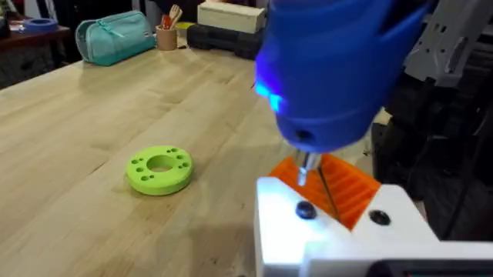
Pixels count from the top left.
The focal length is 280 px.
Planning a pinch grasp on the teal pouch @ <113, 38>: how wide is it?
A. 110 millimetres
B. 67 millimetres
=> A
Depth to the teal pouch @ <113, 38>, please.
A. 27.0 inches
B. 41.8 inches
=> A
